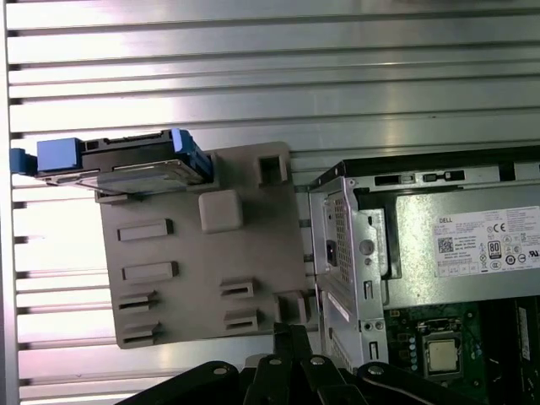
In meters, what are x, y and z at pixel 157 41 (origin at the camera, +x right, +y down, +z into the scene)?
(-0.132, -0.192, 0.385)

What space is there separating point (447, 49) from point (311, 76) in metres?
0.167

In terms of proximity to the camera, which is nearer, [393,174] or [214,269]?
[393,174]

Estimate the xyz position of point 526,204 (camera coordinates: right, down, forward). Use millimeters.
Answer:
(177, -1, 228)

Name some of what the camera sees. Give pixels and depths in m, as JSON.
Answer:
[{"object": "disk", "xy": [127, 161], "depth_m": 0.228}, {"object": "holder", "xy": [203, 270], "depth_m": 0.370}]

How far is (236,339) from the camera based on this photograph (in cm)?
37.5

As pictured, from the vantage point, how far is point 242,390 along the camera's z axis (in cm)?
10.5

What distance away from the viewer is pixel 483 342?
1.187 feet

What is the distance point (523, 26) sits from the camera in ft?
1.297

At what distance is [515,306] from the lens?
0.353 meters

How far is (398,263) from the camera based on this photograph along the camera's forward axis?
212mm

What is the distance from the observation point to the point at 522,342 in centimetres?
34.8

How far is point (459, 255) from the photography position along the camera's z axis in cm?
22.6

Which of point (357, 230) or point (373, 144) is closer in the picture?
point (357, 230)

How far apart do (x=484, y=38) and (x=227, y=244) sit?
1.278 feet

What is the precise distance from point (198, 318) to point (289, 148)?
8.52 inches

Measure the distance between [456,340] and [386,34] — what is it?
14.06 inches

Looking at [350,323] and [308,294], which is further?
[308,294]
